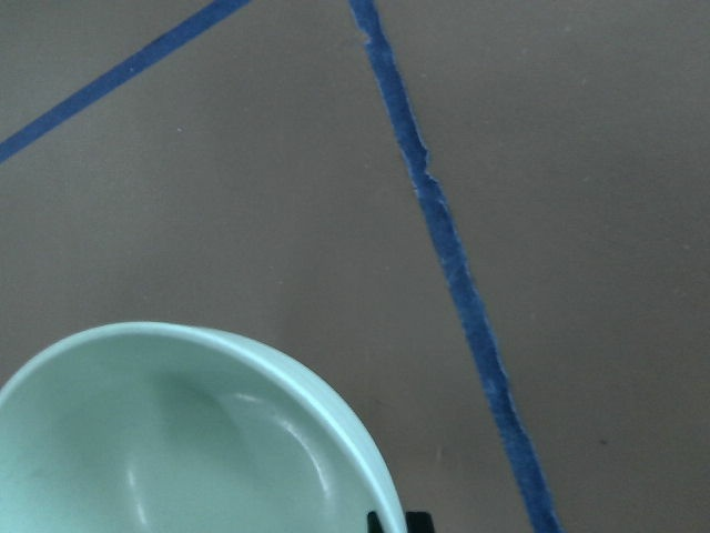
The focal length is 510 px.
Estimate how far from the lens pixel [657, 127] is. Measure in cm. 16.4cm
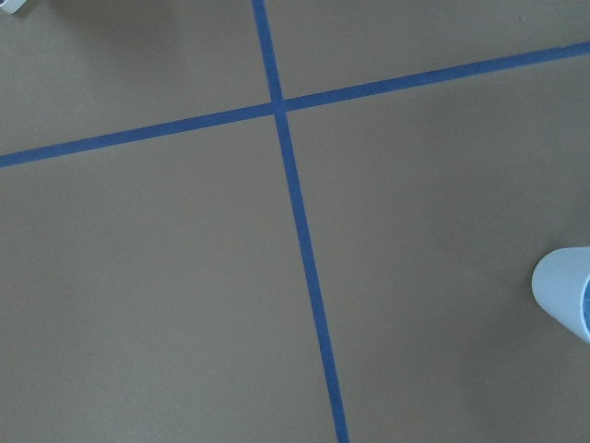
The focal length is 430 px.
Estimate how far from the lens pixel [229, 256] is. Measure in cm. 35.3cm
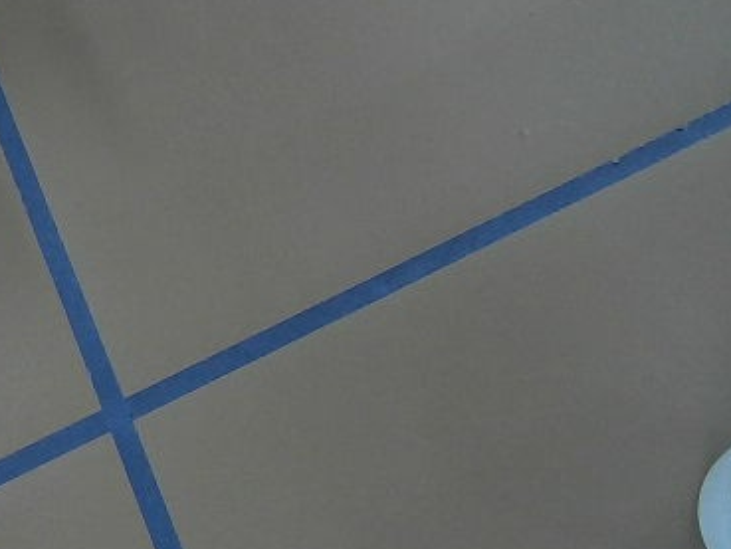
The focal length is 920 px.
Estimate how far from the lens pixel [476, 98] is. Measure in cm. 40.3cm
